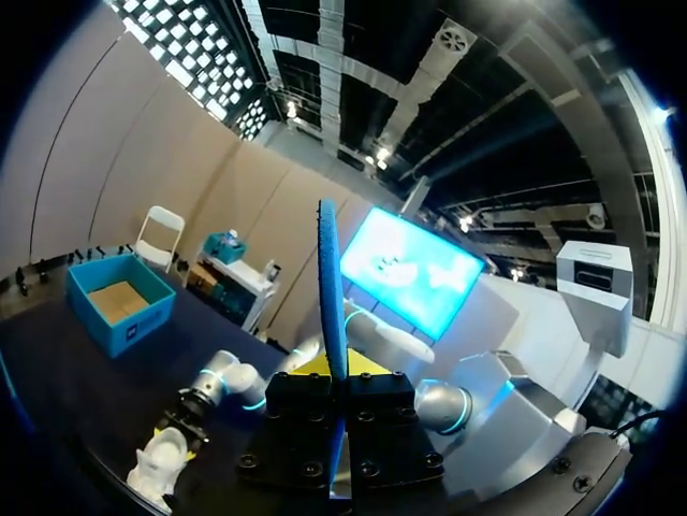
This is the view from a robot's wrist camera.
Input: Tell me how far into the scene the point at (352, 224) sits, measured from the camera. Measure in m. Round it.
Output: 2.28 metres
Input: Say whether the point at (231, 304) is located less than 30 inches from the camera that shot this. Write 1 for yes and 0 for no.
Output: 0
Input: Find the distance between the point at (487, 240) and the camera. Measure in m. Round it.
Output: 6.23 metres
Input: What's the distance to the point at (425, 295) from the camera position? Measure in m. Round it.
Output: 1.54 metres
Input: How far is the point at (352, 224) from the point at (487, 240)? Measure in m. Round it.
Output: 6.08 metres
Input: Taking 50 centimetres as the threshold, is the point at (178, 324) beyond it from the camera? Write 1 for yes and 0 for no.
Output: 1
